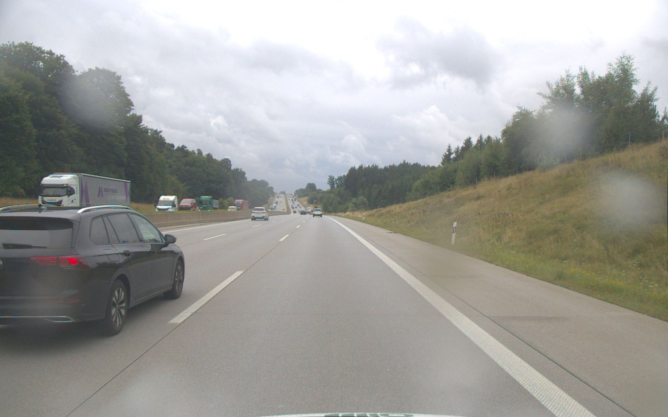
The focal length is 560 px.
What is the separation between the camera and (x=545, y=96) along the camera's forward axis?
64.1 metres

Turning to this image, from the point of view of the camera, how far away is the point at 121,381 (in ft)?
16.3

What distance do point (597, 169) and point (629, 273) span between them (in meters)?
20.4

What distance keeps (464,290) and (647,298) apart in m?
3.11

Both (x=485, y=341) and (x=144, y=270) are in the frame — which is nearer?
(x=485, y=341)

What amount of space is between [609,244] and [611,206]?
20.2 ft

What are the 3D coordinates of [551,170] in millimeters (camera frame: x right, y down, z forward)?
(17281, -2742, 45866)

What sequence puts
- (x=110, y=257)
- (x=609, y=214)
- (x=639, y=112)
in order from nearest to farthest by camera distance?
(x=110, y=257) → (x=609, y=214) → (x=639, y=112)

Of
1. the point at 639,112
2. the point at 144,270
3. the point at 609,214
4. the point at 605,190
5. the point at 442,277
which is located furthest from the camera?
the point at 639,112

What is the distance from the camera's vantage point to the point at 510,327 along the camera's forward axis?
7.30 meters

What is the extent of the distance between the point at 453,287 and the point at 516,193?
3292 centimetres

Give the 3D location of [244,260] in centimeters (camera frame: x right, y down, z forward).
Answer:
(-278, 153, 1637)

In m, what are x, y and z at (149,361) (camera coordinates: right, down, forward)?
(-1.89, 1.48, 5.57)

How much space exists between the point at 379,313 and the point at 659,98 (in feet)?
192

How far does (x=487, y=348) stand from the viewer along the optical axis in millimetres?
6296

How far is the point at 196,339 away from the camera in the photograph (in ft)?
21.4

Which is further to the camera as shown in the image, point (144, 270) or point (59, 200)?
point (59, 200)

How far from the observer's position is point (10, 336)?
4293 mm

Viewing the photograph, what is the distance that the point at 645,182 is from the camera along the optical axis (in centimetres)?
2561

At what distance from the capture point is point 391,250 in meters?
20.5

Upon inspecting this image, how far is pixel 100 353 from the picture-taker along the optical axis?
579cm

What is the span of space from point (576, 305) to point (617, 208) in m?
16.6
